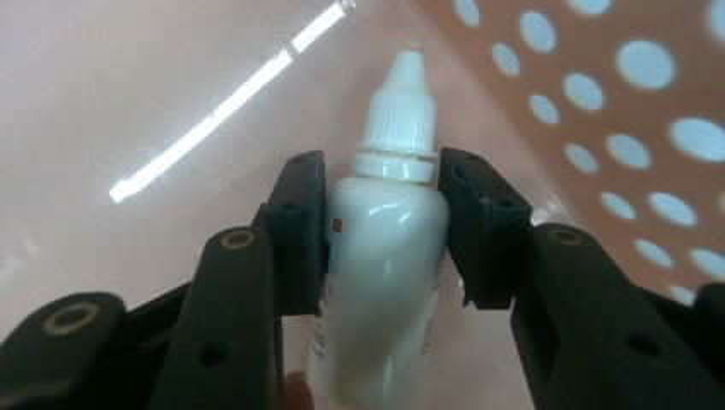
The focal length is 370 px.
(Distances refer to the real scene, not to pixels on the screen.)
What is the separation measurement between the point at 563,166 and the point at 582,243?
3.4 centimetres

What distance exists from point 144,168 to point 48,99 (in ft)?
0.11

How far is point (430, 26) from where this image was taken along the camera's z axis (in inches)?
4.15

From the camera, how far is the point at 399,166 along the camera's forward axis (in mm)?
88

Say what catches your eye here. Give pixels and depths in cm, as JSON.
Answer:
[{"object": "small white plastic dropper bottle", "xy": [389, 248], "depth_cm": 8.5}]

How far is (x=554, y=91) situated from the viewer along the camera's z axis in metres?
0.08

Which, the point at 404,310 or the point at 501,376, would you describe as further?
the point at 501,376

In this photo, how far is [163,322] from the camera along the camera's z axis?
0.226 feet

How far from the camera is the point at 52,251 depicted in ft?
0.38

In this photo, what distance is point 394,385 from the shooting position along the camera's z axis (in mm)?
97

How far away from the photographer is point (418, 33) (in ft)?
0.35

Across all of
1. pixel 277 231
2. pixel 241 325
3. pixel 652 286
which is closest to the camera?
pixel 241 325

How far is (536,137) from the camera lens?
100mm

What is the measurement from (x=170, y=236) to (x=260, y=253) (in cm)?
5.9

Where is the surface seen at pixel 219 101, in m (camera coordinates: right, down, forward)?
(-0.043, -0.031, 0.110)

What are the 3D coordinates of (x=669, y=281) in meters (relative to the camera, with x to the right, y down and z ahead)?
(0.078, 0.019, 0.094)

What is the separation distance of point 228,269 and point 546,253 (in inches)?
2.27

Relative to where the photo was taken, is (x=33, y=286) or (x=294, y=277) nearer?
(x=294, y=277)
